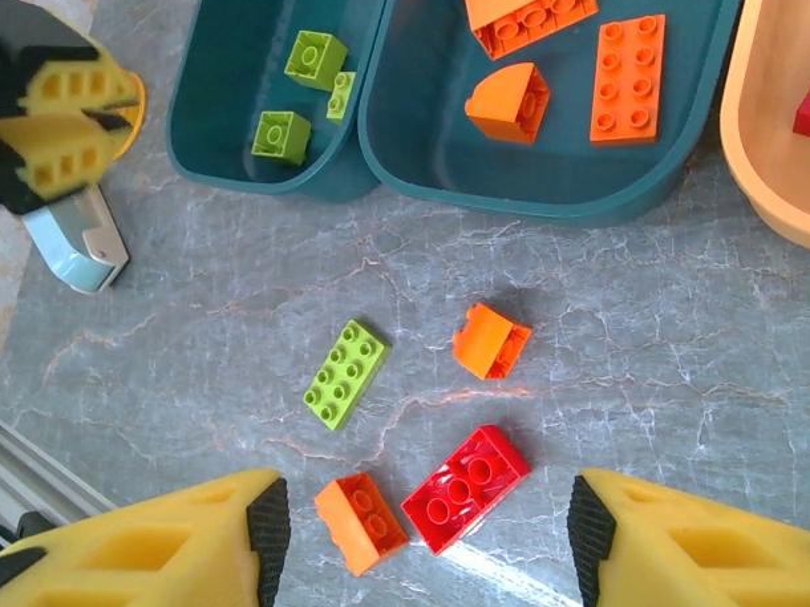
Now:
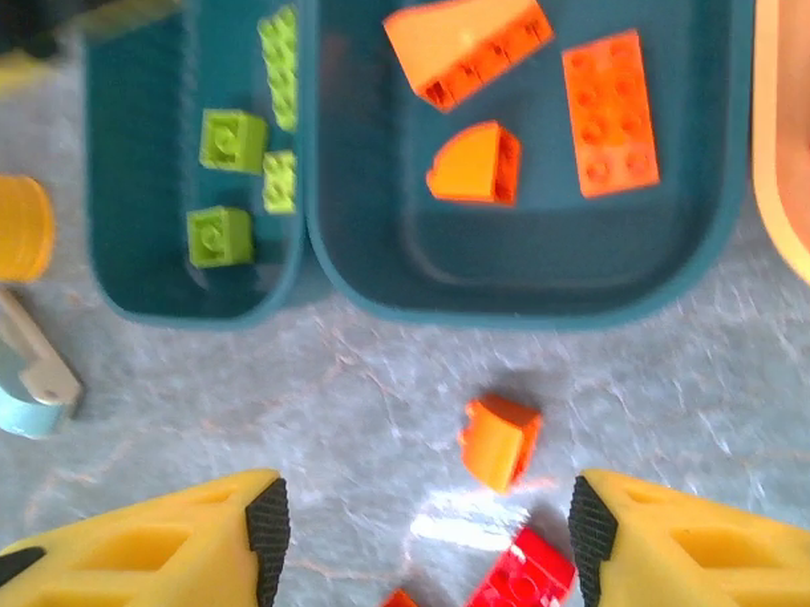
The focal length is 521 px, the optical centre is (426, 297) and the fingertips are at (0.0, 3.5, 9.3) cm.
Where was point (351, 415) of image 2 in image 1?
[362, 310]
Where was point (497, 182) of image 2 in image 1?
[522, 114]
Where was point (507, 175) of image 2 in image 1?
[533, 116]
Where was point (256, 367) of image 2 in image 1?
[289, 259]
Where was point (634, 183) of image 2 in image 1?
[634, 137]
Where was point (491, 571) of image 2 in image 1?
[452, 455]
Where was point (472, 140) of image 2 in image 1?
[508, 74]
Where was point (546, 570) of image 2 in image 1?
[504, 456]
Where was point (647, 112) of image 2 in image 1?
[658, 81]
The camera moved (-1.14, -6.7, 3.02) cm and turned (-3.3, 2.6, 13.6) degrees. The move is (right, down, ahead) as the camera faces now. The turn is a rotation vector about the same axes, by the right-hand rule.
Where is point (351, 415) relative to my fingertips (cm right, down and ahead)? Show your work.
Same point in image 1: (362, 310)
Lens distortion: small
With the camera's turn undone = (362, 310) rotated by (3.3, -2.6, -13.6) degrees = (339, 298)
Parallax in y = 298 − 415 = -117 px
Pixels from centre = 298 − 297 = 1 px
Depth = (focal length × move down − pixels from centre × move ahead) / parallax = (521 × (-6.7) − 1 × 3.02) / (-117) = (-3490.7 − 3.02) / (-117) = -3493.72 / (-117) = 29.9 cm
Right of the camera = (x − centre x) × depth / focal length = (351 − 426) × 29.9 / 521 = -4.3 cm
Down from the camera = (y − centre y) × depth / focal length = (415 − 297) × 29.9 / 521 = 6.8 cm
Offset = (right, down, depth) − fingertips = (-4.3, 6.8, 29.9) − (0.0, 3.5, 9.3) = (-4.3, 3.3, 20.6) cm
Is that point where the fingertips would close? no
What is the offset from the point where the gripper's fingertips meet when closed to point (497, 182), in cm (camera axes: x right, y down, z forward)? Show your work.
Same point in image 1: (522, 114)
Lens distortion: small
With the camera's turn undone = (522, 114) rotated by (3.3, -2.6, -13.6) degrees = (450, 66)
Parallax in y = 66 − 182 = -116 px
Pixels from centre = 66 − 297 = -231 px
Depth = (focal length × move down − pixels from centre × move ahead) / parallax = (521 × (-6.7) − (-231) × 3.02) / (-116) = (-3490.7 − (-697.62)) / (-116) = -2793.08 / (-116) = 24.1 cm
Right of the camera = (x − centre x) × depth / focal length = (497 − 426) × 24.1 / 521 = 3.3 cm
Down from the camera = (y − centre y) × depth / focal length = (182 − 297) × 24.1 / 521 = -5.3 cm
Offset = (right, down, depth) − fingertips = (3.3, -5.3, 24.1) − (0.0, 3.5, 9.3) = (3.3, -8.8, 14.8) cm
Is that point where the fingertips would close? no
